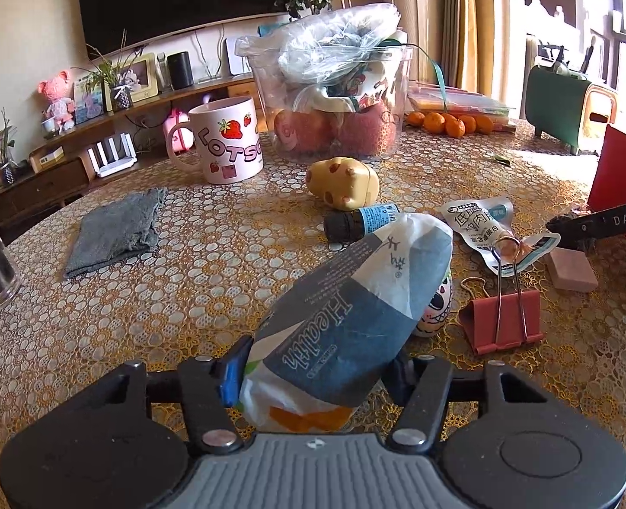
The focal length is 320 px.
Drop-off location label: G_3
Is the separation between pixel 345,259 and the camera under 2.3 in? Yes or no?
No.
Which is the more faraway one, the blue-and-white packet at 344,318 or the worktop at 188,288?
The worktop.
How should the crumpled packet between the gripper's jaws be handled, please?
Gently, without squeezing it hard.
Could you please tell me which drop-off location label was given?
The label is G_3.
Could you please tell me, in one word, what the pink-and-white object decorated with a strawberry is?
Mug
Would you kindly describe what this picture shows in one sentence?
A two-fingered gripper is at a table with a lacy patterned cover, holding or close to a crumpled packet, with various household items around it and a TV and wooden furniture in the background.
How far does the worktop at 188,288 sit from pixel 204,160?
~7.6 in.
